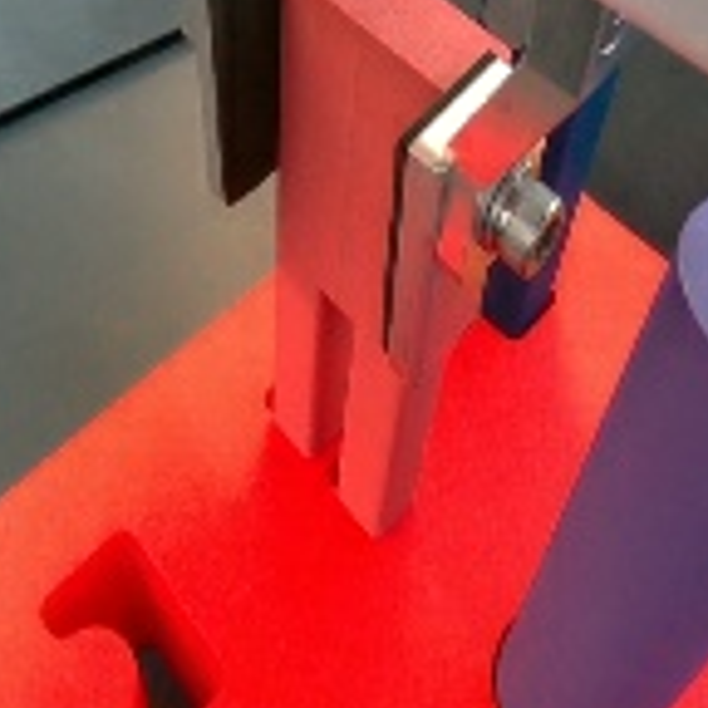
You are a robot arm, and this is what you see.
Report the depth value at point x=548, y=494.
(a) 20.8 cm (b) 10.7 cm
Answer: a
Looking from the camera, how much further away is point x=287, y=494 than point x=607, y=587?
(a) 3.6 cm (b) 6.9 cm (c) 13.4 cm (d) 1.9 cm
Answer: b
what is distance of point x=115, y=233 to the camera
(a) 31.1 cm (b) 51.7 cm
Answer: a
